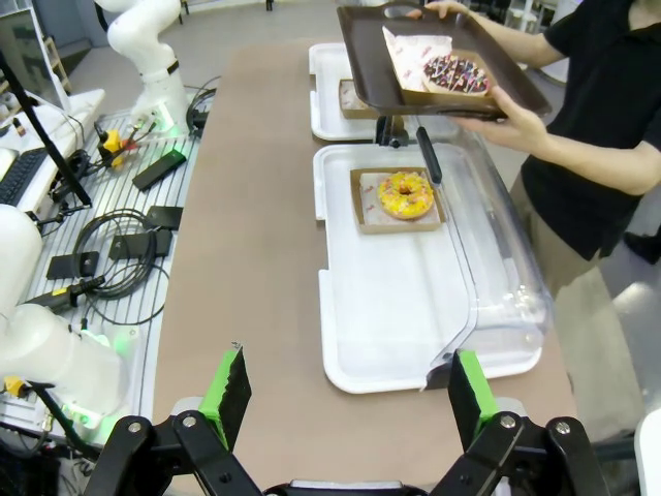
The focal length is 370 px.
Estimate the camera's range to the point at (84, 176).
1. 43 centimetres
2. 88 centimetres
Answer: 2. 88 centimetres
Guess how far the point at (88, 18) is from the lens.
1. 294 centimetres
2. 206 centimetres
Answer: 1. 294 centimetres
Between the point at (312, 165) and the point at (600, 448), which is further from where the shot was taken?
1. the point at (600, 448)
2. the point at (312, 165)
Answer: 1. the point at (600, 448)
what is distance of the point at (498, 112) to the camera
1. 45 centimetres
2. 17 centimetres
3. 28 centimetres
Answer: 1. 45 centimetres
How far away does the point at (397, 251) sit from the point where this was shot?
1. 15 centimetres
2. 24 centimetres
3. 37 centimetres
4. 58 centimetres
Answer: 4. 58 centimetres
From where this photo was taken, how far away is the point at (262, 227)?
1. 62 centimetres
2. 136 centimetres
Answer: 1. 62 centimetres
